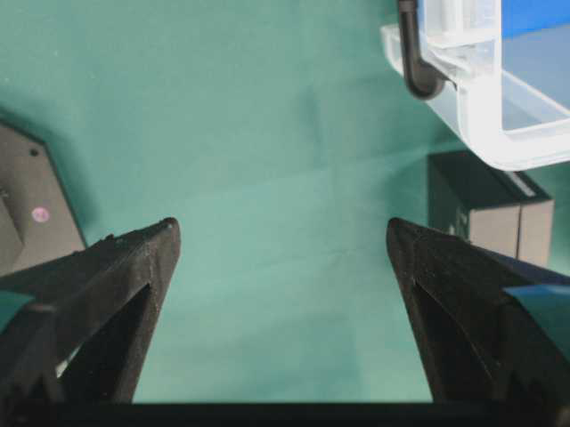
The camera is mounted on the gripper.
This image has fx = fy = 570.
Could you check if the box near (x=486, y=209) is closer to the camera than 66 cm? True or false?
true
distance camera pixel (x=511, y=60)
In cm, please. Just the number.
32.9
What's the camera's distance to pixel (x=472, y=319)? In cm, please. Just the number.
10.3
